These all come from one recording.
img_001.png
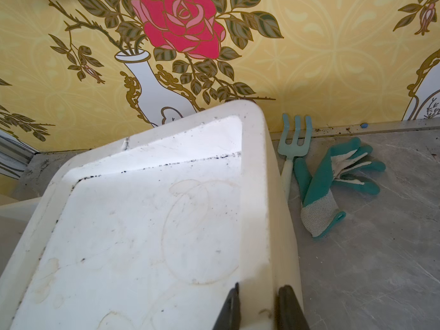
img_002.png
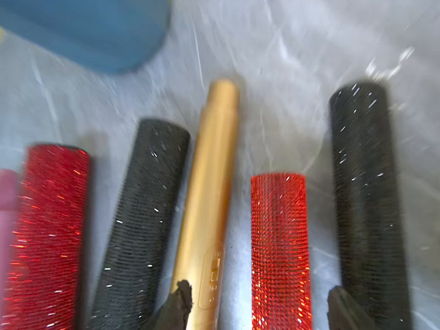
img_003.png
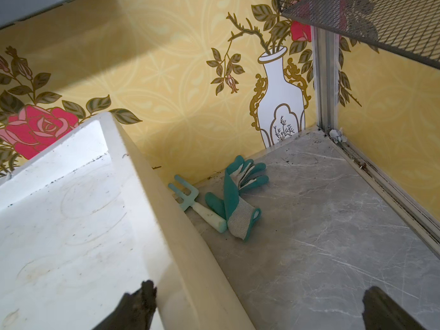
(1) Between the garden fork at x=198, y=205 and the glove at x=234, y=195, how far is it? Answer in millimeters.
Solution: Roughly 91 millimetres.
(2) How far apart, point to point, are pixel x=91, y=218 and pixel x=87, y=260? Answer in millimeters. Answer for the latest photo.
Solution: Around 37 millimetres, point to point.
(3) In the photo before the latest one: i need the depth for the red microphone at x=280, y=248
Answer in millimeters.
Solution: It's about 124 millimetres away.
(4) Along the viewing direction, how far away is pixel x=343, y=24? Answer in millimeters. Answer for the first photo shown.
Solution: 286 millimetres, roughly.
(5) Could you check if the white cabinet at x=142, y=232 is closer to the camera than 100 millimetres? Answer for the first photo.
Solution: No.
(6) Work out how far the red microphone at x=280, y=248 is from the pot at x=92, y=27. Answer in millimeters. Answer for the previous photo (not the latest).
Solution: Roughly 189 millimetres.
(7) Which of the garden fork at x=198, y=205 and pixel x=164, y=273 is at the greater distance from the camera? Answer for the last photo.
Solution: It's the garden fork at x=198, y=205.
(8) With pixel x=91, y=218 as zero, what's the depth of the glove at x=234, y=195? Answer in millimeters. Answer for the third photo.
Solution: 230 millimetres.
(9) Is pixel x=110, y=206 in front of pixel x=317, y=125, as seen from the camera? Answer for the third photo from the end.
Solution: Yes.
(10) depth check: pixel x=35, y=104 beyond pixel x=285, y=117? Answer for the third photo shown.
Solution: No.
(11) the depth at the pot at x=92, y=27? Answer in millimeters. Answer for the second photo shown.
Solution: It's about 170 millimetres away.
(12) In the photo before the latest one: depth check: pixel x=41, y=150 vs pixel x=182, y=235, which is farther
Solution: Pixel x=41, y=150, by depth.
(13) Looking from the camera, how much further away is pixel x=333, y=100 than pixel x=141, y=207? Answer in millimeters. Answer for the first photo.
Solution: By about 191 millimetres.
